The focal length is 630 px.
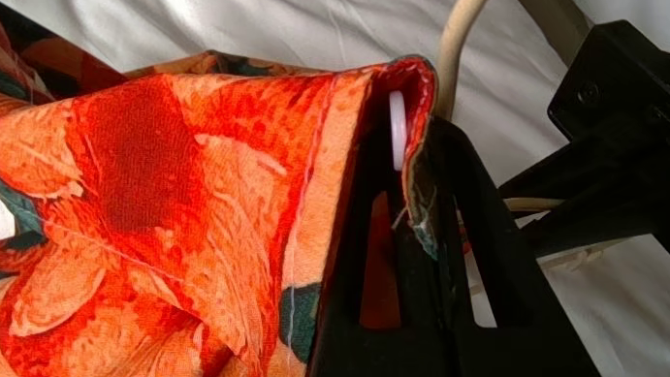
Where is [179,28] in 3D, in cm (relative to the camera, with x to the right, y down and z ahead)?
(-10.6, -11.0, 42.6)

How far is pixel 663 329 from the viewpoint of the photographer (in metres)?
0.41

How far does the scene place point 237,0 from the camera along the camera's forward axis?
449 millimetres

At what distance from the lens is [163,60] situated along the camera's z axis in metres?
0.41

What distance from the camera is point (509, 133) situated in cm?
46.0

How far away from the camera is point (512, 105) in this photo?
47.4cm

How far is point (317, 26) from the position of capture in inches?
17.90

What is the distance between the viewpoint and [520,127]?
465 millimetres

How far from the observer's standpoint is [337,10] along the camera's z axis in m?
0.47

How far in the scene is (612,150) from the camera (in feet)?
0.72
